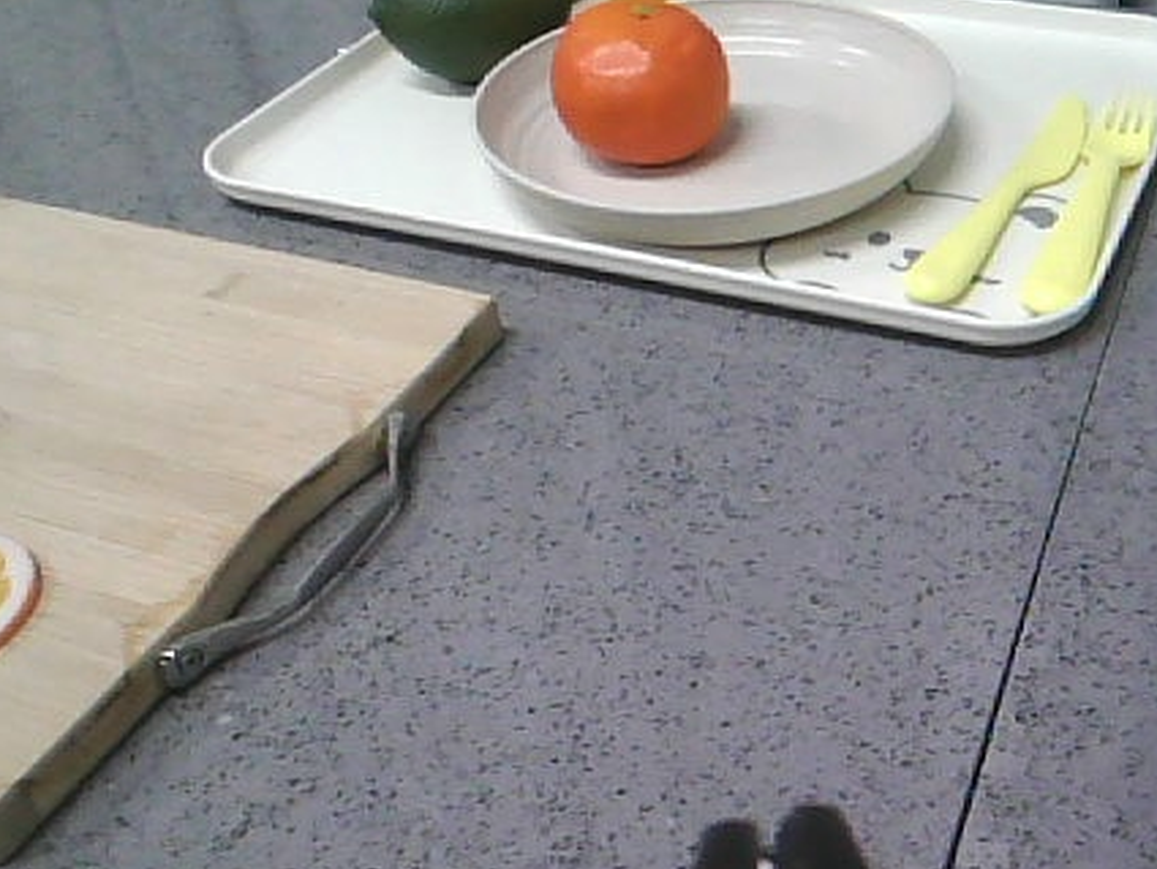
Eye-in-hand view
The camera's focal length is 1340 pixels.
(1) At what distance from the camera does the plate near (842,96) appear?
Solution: About 59.6 centimetres
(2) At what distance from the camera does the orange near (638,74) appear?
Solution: About 51.4 centimetres
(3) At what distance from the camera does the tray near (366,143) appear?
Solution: About 58.7 centimetres
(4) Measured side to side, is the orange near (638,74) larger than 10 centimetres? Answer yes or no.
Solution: No
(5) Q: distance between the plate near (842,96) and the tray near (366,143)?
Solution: About 20.9 centimetres
